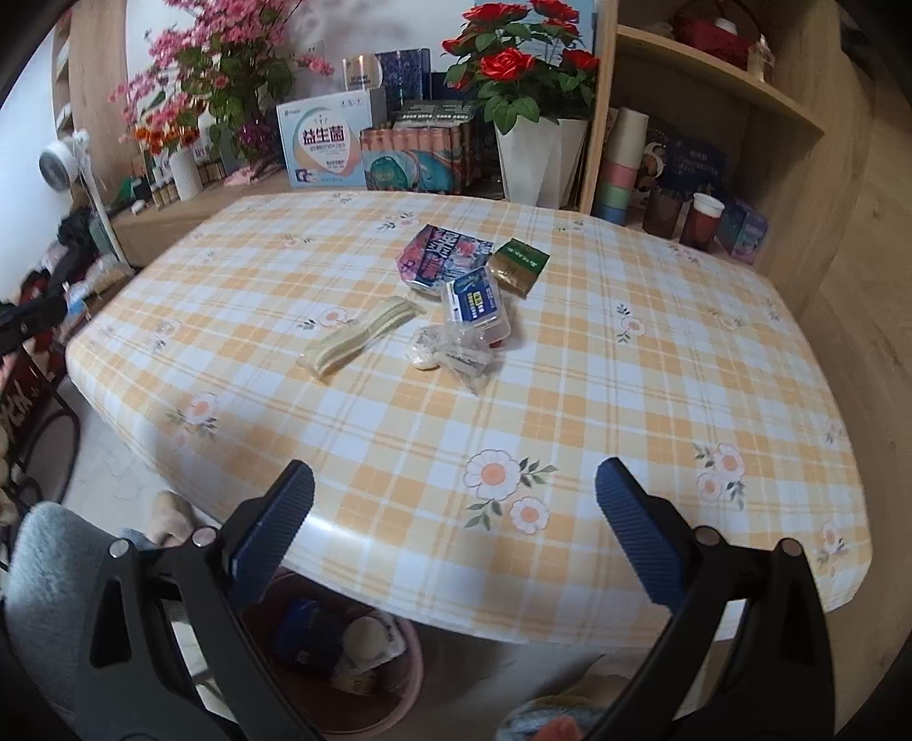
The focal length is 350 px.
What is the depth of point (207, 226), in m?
0.573
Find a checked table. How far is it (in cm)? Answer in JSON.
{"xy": [570, 399], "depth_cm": 28.1}
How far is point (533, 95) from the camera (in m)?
0.421
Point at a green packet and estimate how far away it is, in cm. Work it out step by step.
Position in the image: (518, 264)
Opposite edges: (491, 255), (538, 278)
Apparent span = sqrt((538 - 491)**2 + (278 - 255)**2) = 52 px
Actual span ~ 6.1 cm
Distance = focal length * actual span / apparent span = 350 * 6.1 / 52 = 41.1 cm
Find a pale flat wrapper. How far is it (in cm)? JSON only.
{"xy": [361, 337], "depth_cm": 31.5}
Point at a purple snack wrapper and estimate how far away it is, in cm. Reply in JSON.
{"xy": [442, 256], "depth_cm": 38.8}
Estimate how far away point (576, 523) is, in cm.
21.0
